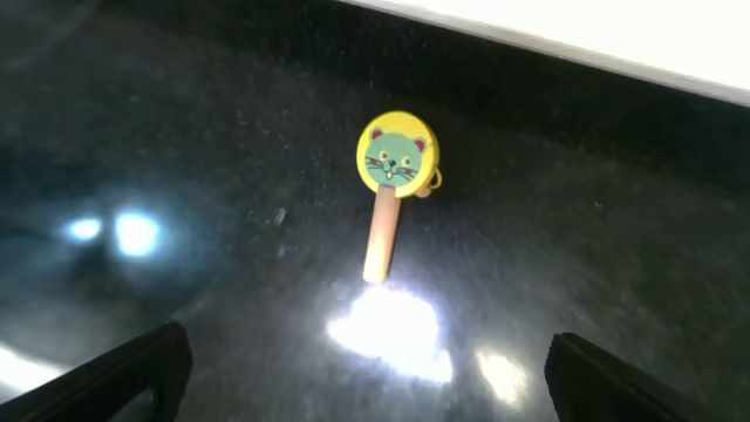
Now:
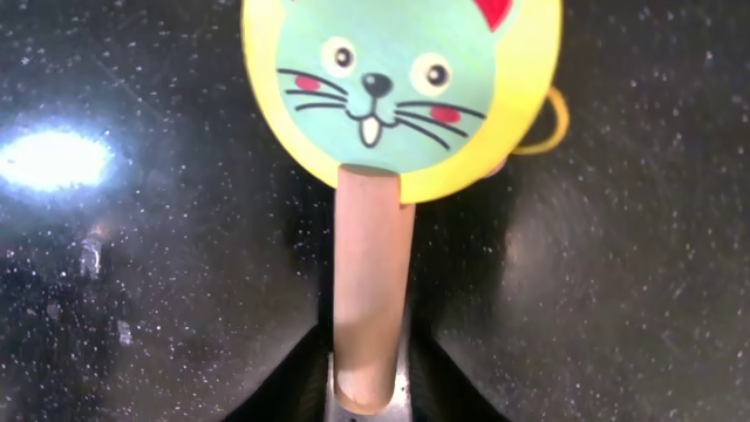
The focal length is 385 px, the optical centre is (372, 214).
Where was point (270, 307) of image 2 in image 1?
[342, 244]
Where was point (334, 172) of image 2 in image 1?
[377, 187]
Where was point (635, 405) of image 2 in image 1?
[488, 309]
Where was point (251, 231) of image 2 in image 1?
[342, 211]
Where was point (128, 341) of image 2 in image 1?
[282, 254]
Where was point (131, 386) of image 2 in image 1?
[276, 276]
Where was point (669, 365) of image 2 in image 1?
[499, 289]
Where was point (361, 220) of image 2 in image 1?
[382, 199]
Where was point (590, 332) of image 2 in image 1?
[466, 269]
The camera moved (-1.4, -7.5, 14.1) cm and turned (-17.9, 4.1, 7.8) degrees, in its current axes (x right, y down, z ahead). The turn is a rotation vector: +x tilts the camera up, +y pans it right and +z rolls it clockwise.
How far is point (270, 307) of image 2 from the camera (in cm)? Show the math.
Match in image 1: (342, 244)
Lens distortion: small
Corrected for the turn = (342, 244) rotated by (17.9, -4.1, -7.8) degrees = (309, 128)
Shift in y = 128 - 307 = -179 px
Pixels from centre = 128 - 214 = -86 px
Depth = (focal length * move down - pixels from centre * move ahead) / shift = (385 * (-7.5) - (-86) * 14.1) / (-179) = (-2887.5 - (-1212.6)) / (-179) = -1674.9 / (-179) = 9.4 cm
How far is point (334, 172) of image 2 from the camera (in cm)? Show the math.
Match in image 1: (377, 187)
Lens distortion: small
Corrected for the turn = (377, 187) rotated by (17.9, -4.1, -7.8) degrees = (336, 61)
Shift in y = 61 - 172 = -111 px
Pixels from centre = 61 - 214 = -153 px
Depth = (focal length * move down - pixels from centre * move ahead) / shift = (385 * (-7.5) - (-153) * 14.1) / (-111) = (-2887.5 - (-2157.3)) / (-111) = -730.2 / (-111) = 6.6 cm
